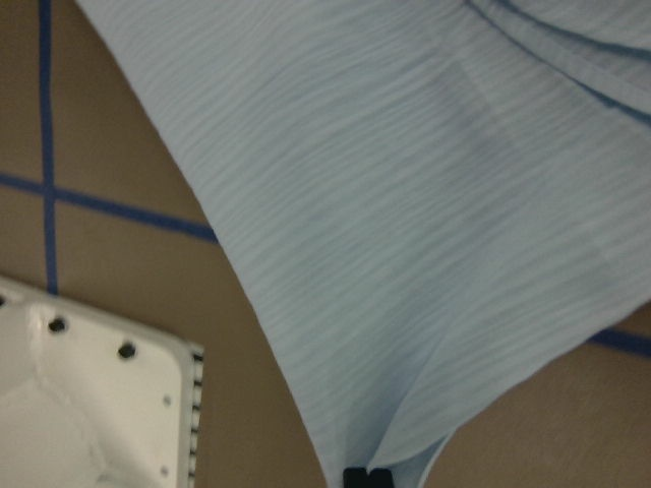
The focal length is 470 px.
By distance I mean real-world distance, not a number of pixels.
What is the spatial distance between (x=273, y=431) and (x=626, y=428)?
191mm

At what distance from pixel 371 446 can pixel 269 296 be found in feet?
0.25

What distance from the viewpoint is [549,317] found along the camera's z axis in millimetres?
180

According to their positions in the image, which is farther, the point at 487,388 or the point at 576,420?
the point at 576,420

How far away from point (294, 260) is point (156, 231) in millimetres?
120

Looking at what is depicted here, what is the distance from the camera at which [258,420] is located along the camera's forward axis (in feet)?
0.97

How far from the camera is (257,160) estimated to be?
0.22 meters

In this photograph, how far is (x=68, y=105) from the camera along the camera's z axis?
0.940ft

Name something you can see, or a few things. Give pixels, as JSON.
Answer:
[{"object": "fabric", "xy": [407, 202]}]

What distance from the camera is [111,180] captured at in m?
0.29

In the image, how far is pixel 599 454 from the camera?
22.2cm

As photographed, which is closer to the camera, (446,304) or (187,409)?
(446,304)

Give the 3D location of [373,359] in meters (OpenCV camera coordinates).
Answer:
(0.018, 0.045, 0.182)

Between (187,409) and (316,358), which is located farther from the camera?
(187,409)

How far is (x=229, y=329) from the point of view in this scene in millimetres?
285

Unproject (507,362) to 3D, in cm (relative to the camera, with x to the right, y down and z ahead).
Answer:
(6.7, 4.4, 17.4)

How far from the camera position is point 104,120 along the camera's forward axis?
11.00 inches

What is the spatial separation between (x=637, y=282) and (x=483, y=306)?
0.06 meters
